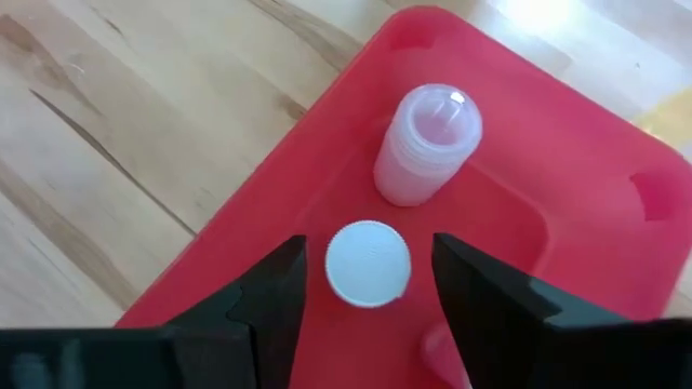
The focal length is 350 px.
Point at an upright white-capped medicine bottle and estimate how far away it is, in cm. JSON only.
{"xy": [368, 269], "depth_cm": 10.2}
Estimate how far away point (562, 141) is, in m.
0.136
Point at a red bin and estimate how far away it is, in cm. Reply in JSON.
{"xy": [508, 216], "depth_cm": 17.3}
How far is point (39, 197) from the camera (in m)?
0.171
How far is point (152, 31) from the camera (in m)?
0.203
